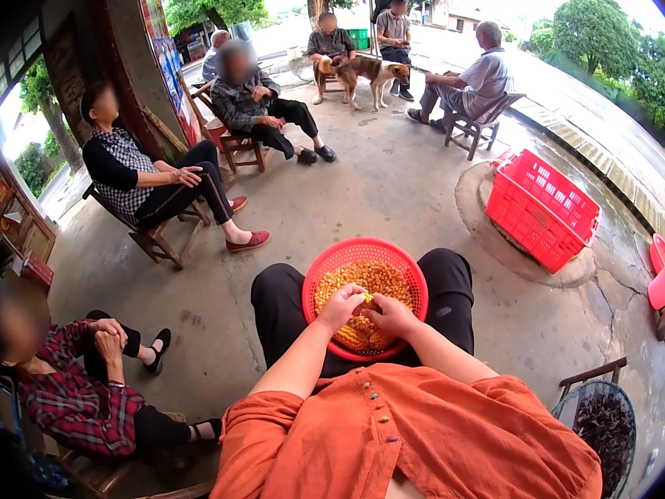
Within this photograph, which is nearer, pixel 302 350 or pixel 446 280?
pixel 302 350

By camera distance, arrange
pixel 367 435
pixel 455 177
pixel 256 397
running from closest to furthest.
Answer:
pixel 367 435 → pixel 256 397 → pixel 455 177

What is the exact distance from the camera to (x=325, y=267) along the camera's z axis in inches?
27.01

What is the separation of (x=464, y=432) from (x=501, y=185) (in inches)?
47.73

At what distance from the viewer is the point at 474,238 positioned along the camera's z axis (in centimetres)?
123.6

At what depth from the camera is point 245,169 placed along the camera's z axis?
5.750ft

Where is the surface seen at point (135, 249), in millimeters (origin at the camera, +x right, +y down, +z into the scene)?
(-1372, 12, 1392)

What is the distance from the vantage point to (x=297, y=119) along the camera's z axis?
144.4cm

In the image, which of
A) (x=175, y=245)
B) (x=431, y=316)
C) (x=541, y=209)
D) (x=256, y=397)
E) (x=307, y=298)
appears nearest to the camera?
(x=256, y=397)

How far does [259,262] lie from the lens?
1259 mm

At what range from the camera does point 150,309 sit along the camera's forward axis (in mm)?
1138

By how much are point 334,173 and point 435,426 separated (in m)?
1.583

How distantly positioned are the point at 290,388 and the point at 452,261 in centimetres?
49.0

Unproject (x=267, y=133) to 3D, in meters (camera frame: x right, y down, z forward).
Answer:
(-0.404, -0.708, 1.429)

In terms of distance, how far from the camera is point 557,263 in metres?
0.949

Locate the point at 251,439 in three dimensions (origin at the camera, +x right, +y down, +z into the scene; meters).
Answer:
(-0.109, 0.250, 0.257)

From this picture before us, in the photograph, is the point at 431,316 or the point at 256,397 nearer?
the point at 256,397

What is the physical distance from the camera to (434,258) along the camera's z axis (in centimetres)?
63.0

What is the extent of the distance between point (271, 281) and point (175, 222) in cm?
131.8

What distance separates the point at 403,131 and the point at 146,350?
7.731ft

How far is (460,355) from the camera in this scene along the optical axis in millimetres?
418

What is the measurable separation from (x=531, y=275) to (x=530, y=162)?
686 millimetres
